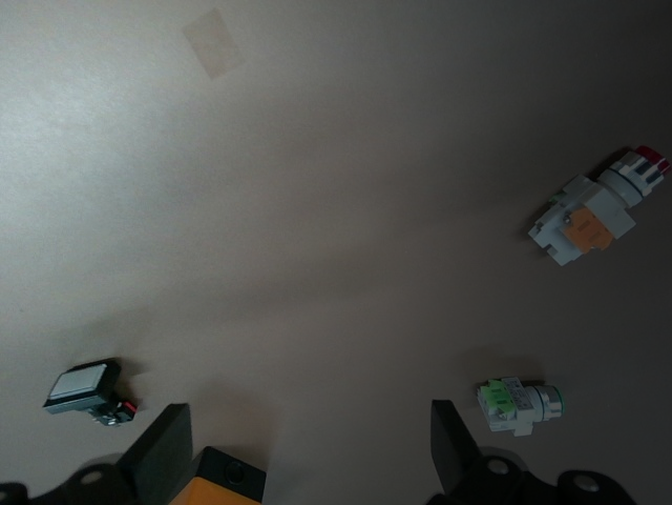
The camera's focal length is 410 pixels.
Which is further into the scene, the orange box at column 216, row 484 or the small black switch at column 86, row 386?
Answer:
The orange box is farther.
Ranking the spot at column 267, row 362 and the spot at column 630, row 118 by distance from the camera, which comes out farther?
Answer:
It would be the spot at column 267, row 362.
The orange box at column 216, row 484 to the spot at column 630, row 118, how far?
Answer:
Roughly 42.7 centimetres.
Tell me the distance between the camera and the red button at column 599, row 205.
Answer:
24.4 centimetres or so.
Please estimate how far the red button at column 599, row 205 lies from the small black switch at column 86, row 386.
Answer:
About 38.6 centimetres, straight-line.
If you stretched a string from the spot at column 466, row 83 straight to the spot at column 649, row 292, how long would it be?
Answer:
They're about 21.8 centimetres apart.
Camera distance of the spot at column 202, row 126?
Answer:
24.8 centimetres or so.
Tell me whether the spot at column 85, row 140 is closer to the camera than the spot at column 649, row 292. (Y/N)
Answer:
Y
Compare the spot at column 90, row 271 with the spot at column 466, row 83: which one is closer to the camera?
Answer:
The spot at column 466, row 83 is closer.
